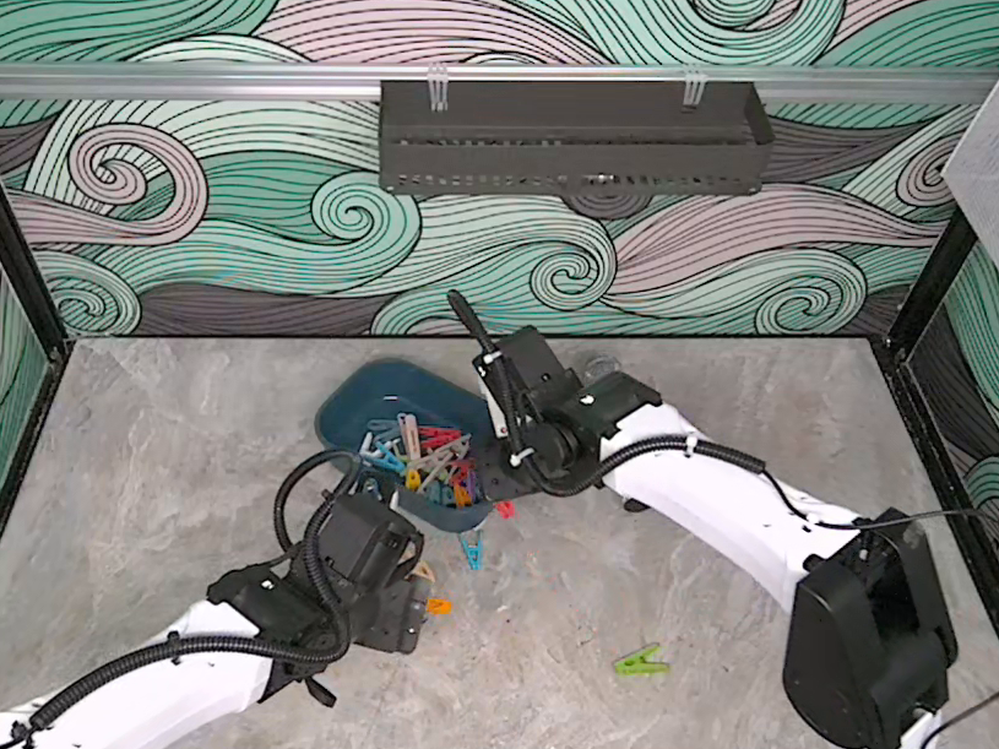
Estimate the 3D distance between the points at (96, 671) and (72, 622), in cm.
51.5
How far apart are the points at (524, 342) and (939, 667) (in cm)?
37.1
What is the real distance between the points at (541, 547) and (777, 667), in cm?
28.0
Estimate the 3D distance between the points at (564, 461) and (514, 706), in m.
0.347
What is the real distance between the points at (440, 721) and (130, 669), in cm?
45.5
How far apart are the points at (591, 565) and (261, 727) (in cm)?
39.6
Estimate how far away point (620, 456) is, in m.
0.624
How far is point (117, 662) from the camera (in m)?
0.503
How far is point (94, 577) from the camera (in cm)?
100.1
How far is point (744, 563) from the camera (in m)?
0.583
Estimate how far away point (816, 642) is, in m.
0.524
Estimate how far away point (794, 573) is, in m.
0.535
